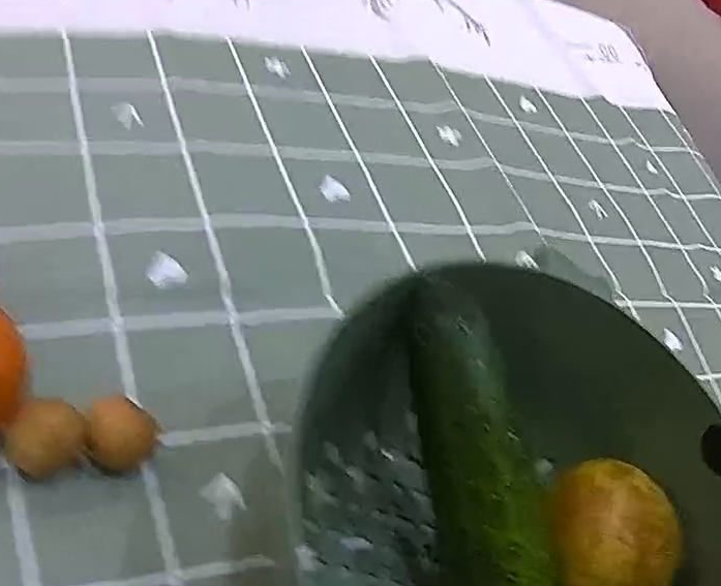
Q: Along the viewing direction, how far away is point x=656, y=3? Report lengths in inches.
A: approximately 32.8 in
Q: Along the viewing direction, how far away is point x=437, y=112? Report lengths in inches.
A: approximately 18.4 in
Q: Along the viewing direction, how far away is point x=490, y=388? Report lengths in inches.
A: approximately 9.4 in
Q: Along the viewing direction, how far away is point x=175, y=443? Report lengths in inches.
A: approximately 10.4 in
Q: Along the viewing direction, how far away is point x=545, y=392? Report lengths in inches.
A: approximately 11.4 in
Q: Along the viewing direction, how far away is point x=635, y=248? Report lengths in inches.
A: approximately 18.5 in
